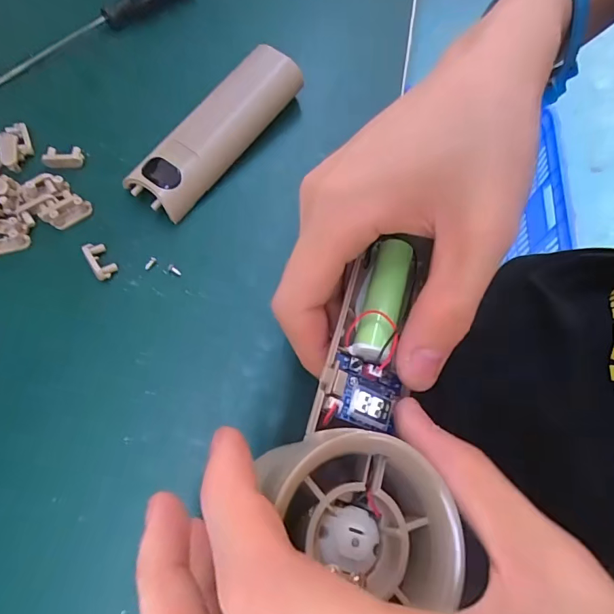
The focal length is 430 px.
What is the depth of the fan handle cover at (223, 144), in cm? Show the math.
Edge pixels: (151, 207), (295, 63)
True size ≈ 10.3 cm
Size in pixels = √((295 - 151)² + (207 - 63)²) = 204 px
Depth = focal length · true size / size in pixels = 430 · 10.3 / 204 = 21.7 cm
